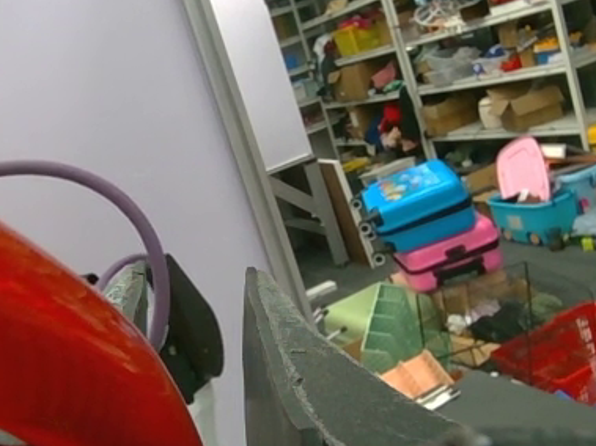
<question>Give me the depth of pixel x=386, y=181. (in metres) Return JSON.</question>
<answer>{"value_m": 3.103}</answer>
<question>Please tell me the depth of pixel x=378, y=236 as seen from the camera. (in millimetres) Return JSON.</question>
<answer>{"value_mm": 2956}</answer>
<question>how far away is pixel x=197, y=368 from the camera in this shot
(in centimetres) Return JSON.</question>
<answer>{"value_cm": 51.6}</answer>
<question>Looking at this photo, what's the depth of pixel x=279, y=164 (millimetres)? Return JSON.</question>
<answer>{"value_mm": 4027}</answer>
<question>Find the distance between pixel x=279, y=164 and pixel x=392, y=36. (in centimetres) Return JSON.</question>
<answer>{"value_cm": 172.9}</answer>
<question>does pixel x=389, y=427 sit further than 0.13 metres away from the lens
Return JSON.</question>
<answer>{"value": false}</answer>
